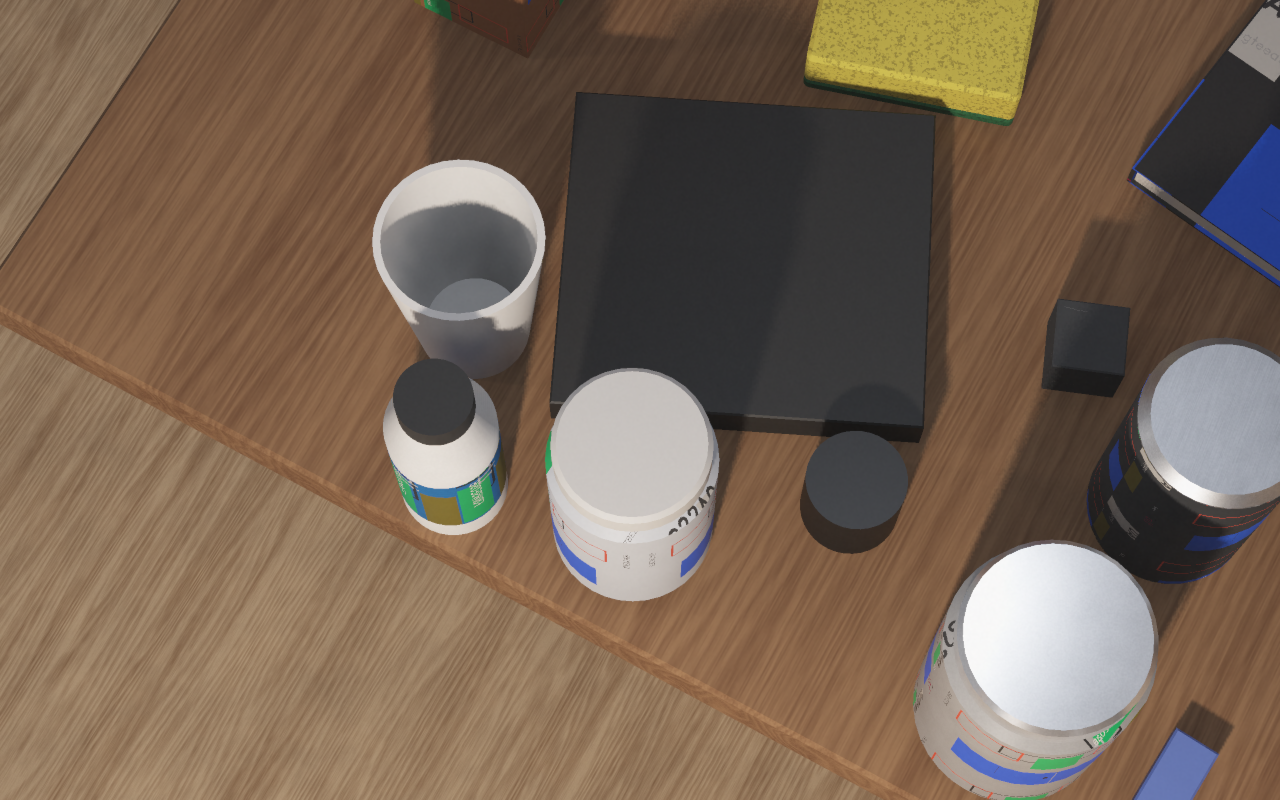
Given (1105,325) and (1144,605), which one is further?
(1105,325)

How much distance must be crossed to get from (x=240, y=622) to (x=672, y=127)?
737mm

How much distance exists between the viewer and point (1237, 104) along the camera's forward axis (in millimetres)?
1094

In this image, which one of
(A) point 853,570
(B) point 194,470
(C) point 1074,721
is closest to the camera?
(C) point 1074,721

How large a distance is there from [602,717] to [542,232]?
0.758 meters

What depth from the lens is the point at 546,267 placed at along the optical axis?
108.6 cm

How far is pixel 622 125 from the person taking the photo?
42.63 inches

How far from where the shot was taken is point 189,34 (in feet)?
3.674

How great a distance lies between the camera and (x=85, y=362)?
108.6 centimetres

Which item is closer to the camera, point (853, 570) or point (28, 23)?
point (853, 570)

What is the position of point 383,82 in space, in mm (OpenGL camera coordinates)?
(-112, 138, -1113)

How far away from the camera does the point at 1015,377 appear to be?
3.512ft

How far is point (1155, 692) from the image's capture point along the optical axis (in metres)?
1.029

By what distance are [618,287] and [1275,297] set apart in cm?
27.9

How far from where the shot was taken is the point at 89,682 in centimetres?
169.7

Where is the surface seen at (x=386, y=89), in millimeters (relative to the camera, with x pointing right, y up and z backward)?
(-110, 135, -1112)

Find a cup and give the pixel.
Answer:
(463, 262)

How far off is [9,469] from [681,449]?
36.22 inches
